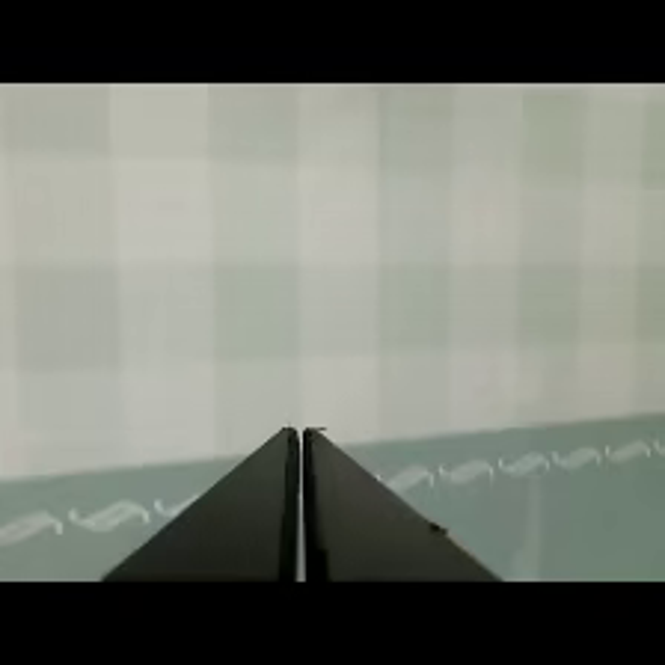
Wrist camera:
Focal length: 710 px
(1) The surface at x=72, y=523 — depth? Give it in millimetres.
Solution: 293 mm
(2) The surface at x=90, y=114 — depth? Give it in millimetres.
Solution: 283 mm
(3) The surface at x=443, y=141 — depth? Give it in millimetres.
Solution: 341 mm
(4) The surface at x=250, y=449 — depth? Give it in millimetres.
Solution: 320 mm
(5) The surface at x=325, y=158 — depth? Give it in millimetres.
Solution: 321 mm
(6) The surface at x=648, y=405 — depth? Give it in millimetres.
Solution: 403 mm
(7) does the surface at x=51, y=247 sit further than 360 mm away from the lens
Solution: nope
